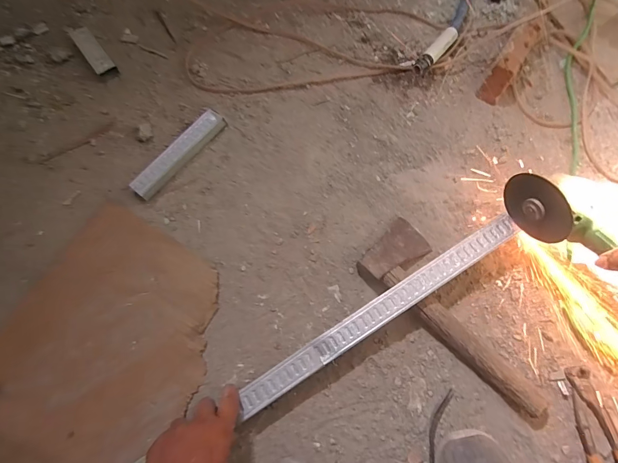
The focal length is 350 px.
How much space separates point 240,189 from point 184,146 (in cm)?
11.7

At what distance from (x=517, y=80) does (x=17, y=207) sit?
2.884ft

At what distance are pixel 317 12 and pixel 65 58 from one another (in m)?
0.47

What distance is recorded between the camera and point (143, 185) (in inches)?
21.88

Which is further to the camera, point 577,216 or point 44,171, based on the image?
point 44,171

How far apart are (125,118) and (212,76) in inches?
6.66

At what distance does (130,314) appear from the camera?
1.689 feet

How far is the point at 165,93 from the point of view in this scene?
628 millimetres

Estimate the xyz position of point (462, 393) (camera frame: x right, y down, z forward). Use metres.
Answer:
(0.211, 0.223, 0.483)

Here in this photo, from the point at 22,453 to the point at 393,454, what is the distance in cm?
47.5

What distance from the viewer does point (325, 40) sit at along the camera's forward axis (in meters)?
0.66

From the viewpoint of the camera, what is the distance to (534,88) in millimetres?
641

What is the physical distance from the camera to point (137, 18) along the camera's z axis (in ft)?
2.21

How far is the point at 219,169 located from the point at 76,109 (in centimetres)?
27.6

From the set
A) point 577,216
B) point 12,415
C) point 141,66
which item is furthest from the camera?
point 141,66

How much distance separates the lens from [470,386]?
1.598 ft

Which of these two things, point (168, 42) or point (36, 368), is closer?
point (36, 368)

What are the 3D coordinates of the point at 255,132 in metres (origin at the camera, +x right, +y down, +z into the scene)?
(-0.092, -0.171, 0.606)

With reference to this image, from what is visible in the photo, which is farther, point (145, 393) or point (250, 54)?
point (250, 54)

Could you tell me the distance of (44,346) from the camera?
20.16 inches

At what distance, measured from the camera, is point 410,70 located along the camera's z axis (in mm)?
636

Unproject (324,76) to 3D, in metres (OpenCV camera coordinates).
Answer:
(0.028, -0.282, 0.640)

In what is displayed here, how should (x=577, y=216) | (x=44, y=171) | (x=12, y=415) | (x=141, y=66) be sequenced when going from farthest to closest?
(x=141, y=66) → (x=44, y=171) → (x=12, y=415) → (x=577, y=216)
